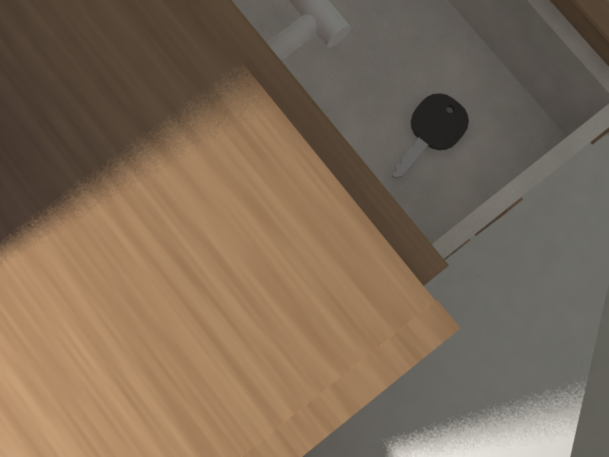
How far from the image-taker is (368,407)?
678mm

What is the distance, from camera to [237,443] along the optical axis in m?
0.216

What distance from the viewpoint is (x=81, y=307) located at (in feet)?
0.729

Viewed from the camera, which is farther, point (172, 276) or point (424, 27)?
point (424, 27)

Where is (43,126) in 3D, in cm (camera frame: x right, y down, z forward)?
(-7.4, -2.9, 23.1)

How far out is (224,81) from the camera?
233 millimetres

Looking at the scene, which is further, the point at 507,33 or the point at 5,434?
the point at 507,33

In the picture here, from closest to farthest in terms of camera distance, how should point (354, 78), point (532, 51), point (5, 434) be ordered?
point (5, 434) < point (532, 51) < point (354, 78)

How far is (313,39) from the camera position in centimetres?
42.7

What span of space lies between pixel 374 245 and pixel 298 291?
0.080ft

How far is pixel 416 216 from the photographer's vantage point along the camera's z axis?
41.1 centimetres

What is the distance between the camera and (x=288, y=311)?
0.222m

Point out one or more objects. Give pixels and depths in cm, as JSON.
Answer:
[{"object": "key", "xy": [434, 128], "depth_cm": 41.5}]

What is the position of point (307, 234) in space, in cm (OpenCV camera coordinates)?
(0.1, 0.2, 22.6)

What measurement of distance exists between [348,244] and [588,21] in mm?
190

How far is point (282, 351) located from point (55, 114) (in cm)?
9.3

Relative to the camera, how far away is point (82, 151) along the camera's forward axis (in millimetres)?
229
